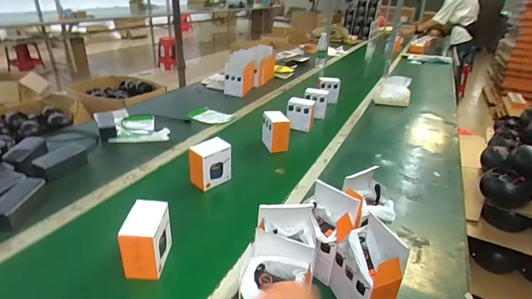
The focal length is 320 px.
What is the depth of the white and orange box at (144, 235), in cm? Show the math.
Endpoints: (144, 199), (144, 280)
True span ≈ 15.8 cm
Apparent span = 280 - 199 = 81 px
Distance from the camera = focal length * true span / apparent span = 320 * 15.8 / 81 = 62.4 cm
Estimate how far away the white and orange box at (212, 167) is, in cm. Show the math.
Endpoints: (209, 139), (209, 189)
True span ≈ 14.2 cm
Apparent span = 189 - 139 = 50 px
Distance from the camera = focal length * true span / apparent span = 320 * 14.2 / 50 = 90.9 cm
